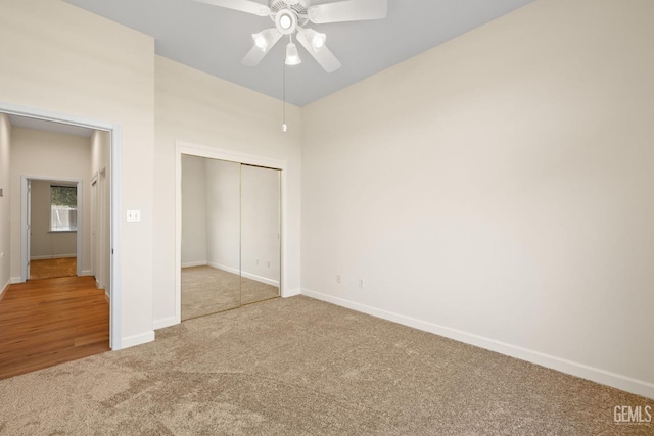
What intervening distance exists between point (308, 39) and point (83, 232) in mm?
6783

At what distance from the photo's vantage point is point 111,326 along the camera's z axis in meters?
2.66

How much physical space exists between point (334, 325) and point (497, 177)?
7.73ft

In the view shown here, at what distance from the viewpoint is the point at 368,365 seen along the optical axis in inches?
94.6

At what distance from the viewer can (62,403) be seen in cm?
187

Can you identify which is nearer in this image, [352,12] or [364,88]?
[352,12]

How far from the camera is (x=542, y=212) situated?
2400 mm

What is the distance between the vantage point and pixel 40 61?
232 centimetres

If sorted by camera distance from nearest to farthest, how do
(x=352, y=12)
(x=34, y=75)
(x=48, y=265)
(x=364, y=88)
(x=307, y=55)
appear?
(x=352, y=12)
(x=34, y=75)
(x=307, y=55)
(x=364, y=88)
(x=48, y=265)

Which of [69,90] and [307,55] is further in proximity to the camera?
[307,55]

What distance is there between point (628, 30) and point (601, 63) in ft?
0.78

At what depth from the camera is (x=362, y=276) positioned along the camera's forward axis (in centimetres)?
381

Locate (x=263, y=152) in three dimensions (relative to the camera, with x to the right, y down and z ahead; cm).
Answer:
(-96, -99, 420)

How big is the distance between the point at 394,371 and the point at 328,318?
4.44 ft

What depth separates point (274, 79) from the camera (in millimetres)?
3734

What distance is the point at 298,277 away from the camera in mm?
4695

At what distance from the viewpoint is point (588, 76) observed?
2.19 metres

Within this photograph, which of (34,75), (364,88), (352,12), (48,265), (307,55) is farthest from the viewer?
(48,265)

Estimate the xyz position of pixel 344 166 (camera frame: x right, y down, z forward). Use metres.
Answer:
(0.26, -0.74, 4.02)

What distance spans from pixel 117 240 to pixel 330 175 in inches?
107

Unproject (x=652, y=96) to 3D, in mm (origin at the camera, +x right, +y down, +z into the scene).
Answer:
(2287, -854, 1956)

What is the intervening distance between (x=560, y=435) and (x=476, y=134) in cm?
240
